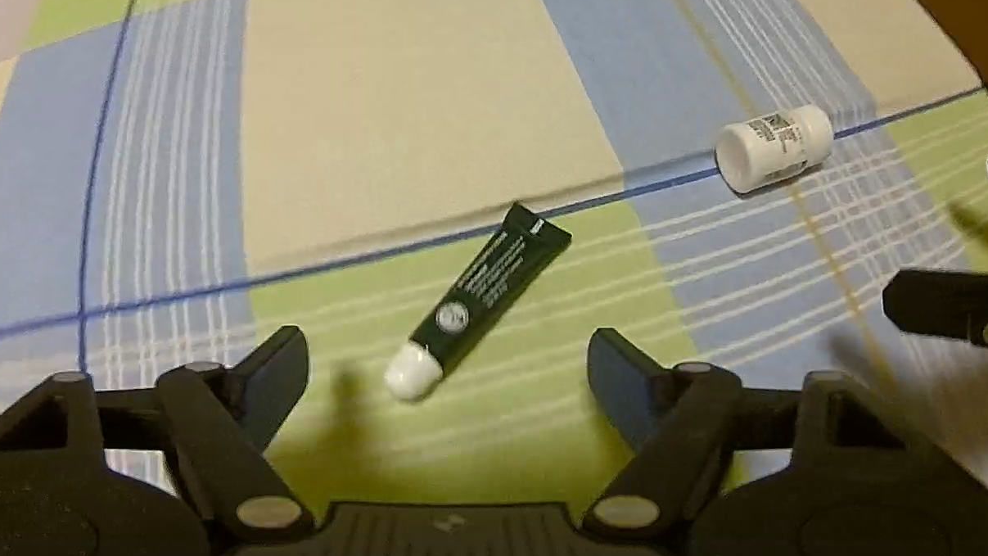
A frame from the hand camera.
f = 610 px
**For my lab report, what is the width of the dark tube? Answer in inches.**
Best guess: 0.7 inches.

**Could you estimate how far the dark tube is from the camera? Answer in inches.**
Roughly 7.7 inches from the viewpoint.

